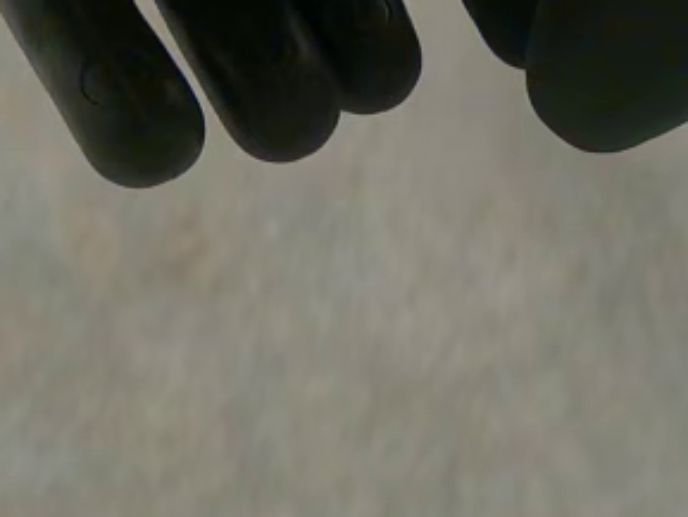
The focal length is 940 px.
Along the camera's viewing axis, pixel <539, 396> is 0.597 m out.
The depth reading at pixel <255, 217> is 0.596 m.
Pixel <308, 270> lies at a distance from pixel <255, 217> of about 0.047 m.
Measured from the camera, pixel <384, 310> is 0.596 m away.
